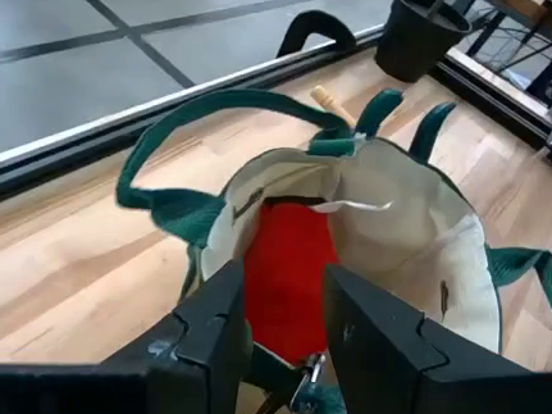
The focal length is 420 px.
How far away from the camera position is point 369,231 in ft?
0.907

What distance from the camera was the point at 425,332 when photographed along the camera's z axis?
7.0cm

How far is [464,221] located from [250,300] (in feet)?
0.426

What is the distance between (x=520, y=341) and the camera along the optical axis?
15.62 inches

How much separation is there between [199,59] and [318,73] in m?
1.799

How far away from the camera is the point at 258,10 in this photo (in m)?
2.886

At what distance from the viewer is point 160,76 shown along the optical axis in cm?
200.7

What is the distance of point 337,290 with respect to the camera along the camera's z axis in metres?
0.091

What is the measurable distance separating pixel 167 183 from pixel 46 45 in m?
1.901

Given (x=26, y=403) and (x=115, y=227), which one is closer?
(x=26, y=403)

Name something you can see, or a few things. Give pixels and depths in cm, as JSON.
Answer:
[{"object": "red spray bottle", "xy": [282, 271], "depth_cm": 23.2}]

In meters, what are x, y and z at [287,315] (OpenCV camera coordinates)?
(0.006, 0.062, 0.236)

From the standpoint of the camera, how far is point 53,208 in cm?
30.7

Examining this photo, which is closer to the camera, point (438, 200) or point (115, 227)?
point (438, 200)

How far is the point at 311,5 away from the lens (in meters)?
3.295

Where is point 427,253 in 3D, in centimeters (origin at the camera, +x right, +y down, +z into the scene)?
(8.9, 2.8, 25.3)

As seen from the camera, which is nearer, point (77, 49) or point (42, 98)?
point (42, 98)
